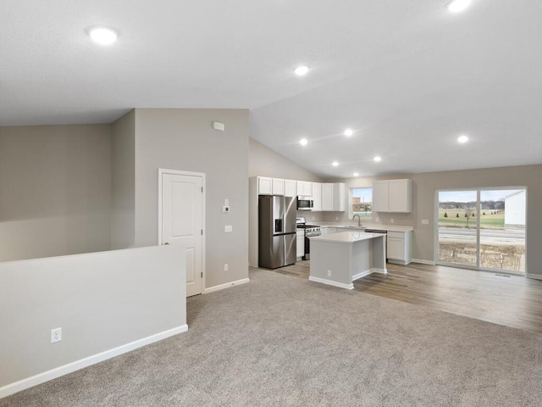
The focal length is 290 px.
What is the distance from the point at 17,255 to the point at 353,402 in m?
4.57

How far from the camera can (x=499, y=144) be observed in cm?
531

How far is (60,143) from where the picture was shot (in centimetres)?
429

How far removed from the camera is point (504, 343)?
9.91 feet

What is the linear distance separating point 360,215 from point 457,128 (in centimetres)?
395

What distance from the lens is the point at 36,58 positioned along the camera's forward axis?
7.48 feet

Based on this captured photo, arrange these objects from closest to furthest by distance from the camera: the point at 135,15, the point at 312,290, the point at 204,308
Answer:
1. the point at 135,15
2. the point at 204,308
3. the point at 312,290

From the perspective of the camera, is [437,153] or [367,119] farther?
[437,153]

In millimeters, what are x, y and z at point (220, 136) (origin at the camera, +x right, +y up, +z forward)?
(-834, 1114, 4805)

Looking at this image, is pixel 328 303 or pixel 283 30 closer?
pixel 283 30

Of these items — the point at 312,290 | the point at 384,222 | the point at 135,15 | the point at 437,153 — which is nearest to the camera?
the point at 135,15

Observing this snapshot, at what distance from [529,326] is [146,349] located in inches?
175

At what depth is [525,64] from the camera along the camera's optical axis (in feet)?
10.8

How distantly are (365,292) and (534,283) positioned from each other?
3.58 m

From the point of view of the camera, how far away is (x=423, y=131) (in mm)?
5215

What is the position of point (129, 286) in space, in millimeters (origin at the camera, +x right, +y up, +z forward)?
(-1389, -808, 2842)

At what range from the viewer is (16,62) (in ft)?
7.57

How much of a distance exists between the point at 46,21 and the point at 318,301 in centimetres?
412

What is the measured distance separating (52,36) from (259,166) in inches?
205

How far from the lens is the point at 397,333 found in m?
3.23

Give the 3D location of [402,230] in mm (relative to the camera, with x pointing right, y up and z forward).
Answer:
(3257, -660, 7180)

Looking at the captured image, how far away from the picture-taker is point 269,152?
7355 mm

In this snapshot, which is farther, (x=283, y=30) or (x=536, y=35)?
(x=536, y=35)
